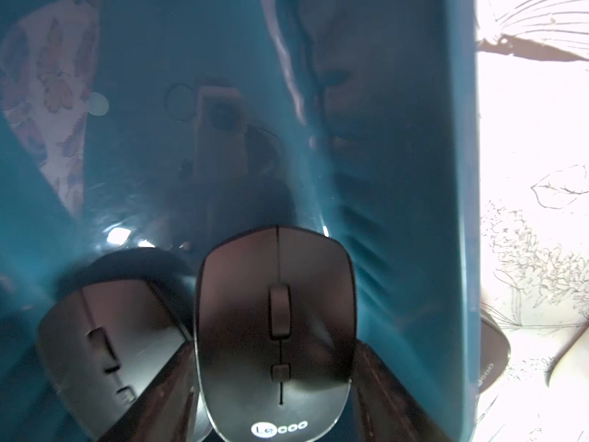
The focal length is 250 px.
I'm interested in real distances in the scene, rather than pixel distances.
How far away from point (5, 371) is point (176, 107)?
0.383 feet

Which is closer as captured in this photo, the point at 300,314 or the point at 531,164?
the point at 300,314

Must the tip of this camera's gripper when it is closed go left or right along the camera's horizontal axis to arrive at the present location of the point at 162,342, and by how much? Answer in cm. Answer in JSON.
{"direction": "left", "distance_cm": 4.7}

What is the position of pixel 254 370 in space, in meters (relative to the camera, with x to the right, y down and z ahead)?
(-0.013, 0.046, 0.081)

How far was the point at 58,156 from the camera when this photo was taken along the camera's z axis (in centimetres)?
8.7

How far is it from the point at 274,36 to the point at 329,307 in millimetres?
92

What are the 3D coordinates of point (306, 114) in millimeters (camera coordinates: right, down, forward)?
(4, -40, 99)

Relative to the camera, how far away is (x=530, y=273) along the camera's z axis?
0.18m

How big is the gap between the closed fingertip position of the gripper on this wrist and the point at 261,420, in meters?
0.02

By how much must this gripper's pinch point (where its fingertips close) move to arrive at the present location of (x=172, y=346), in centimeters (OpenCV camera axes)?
(-4.4, 0.0, 0.5)

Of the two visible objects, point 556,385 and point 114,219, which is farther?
point 556,385

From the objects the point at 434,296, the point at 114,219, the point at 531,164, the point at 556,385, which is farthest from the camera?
the point at 556,385

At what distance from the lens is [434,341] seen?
8.7cm

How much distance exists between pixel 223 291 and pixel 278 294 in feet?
0.06

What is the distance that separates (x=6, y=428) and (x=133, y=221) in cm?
8.2

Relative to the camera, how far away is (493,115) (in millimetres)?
132

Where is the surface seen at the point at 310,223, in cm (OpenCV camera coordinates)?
(0.7, 0.1, 12.2)

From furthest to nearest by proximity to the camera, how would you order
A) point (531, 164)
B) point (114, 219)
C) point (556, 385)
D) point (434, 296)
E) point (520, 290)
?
point (556, 385) → point (520, 290) → point (531, 164) → point (114, 219) → point (434, 296)

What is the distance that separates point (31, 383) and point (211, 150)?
117 millimetres

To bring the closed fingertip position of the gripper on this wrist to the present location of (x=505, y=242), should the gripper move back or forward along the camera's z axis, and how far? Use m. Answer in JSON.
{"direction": "forward", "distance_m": 0.072}

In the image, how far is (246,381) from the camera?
0.08 metres

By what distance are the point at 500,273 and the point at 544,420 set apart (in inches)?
8.53

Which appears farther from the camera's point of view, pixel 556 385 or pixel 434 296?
pixel 556 385

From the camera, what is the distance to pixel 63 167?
8.9 cm

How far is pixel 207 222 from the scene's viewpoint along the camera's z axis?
11.1 cm

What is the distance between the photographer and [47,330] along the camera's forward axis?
93mm

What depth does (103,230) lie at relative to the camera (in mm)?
99
